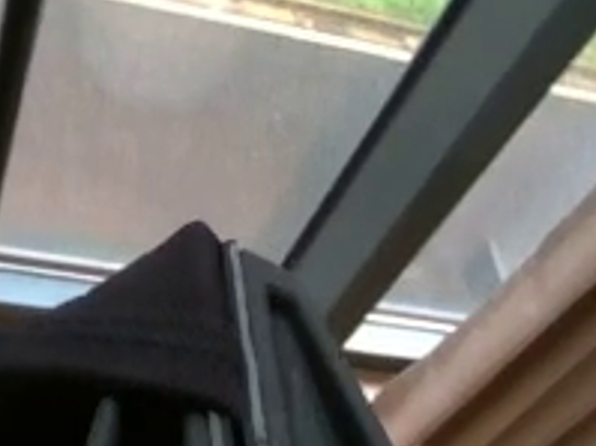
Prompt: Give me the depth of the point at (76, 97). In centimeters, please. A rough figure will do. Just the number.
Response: 136

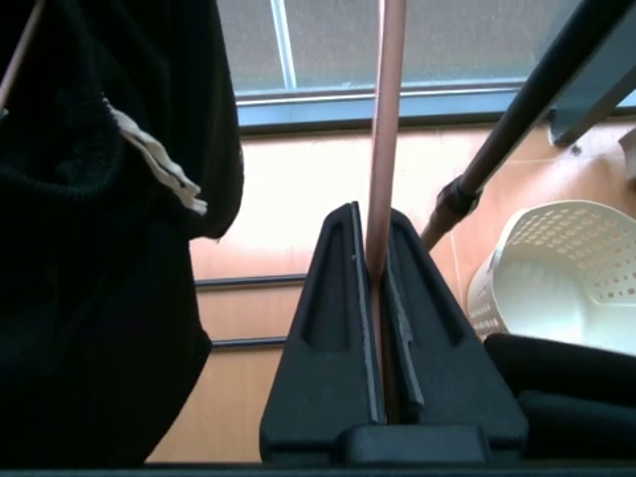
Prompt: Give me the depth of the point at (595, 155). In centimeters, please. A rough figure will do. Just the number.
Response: 127

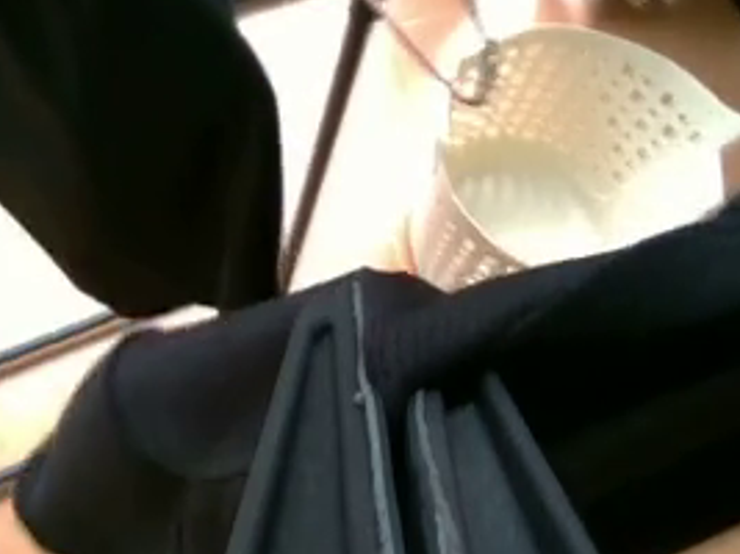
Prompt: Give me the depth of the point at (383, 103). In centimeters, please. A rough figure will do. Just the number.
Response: 162

